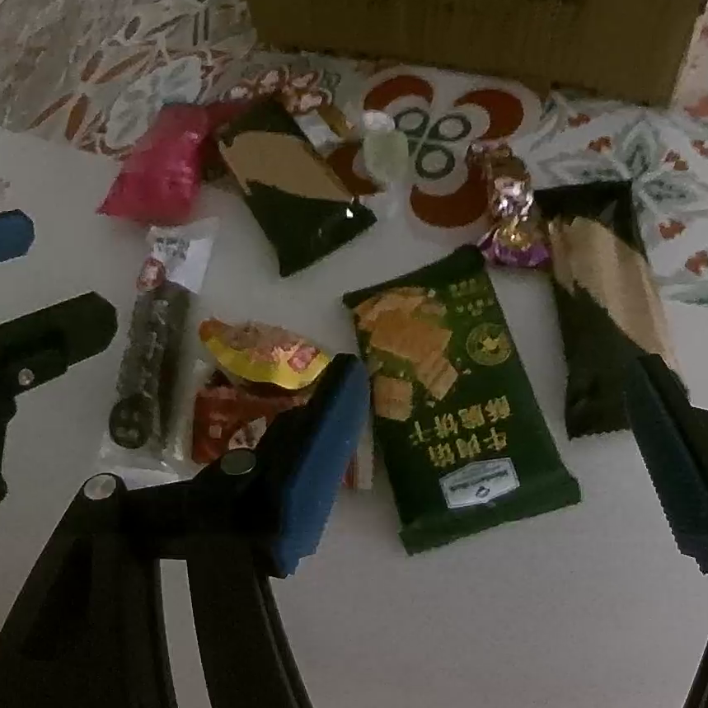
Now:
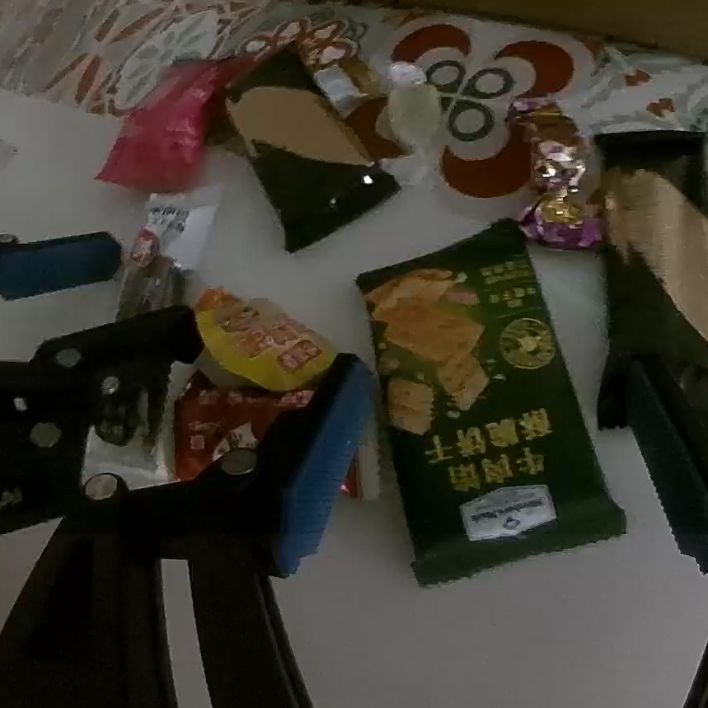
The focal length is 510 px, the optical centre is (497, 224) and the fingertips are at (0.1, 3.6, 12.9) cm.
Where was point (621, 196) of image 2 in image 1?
[563, 239]
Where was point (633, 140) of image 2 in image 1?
[571, 190]
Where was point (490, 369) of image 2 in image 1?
[459, 366]
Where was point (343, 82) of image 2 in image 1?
[322, 128]
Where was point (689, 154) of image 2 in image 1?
[620, 198]
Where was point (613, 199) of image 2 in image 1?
[557, 233]
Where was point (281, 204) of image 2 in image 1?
[273, 235]
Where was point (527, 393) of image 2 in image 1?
[490, 384]
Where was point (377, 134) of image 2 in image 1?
[354, 174]
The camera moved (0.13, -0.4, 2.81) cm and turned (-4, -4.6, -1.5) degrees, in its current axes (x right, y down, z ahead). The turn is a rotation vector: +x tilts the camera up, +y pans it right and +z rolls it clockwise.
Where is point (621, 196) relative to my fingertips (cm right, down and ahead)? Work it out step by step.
In image 1: (563, 239)
Lens distortion: too large to triangulate
Depth by eye ≈ 14.4 cm
Right of the camera = (x − centre x) × depth / focal length = (621 − 497) × 14.4 / 510 = 3.5 cm
Down from the camera = (y − centre y) × depth / focal length = (196 − 224) × 14.4 / 510 = -0.8 cm
From the fingertips = (right, down, depth) − fingertips = (3.5, -0.8, 14.4) − (0.1, 3.6, 12.9) = (3.4, -4.4, 1.5) cm
Between the fingers? no
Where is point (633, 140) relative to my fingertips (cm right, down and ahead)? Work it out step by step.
In image 1: (571, 190)
Lens distortion: too large to triangulate
Depth by eye ≈ 15.6 cm
Right of the camera ≈ 4.3 cm
Down from the camera ≈ -2.7 cm
From the fingertips = (right, down, depth) − fingertips = (4.3, -2.7, 15.6) − (0.1, 3.6, 12.9) = (4.2, -6.3, 2.7) cm
Between the fingers? no
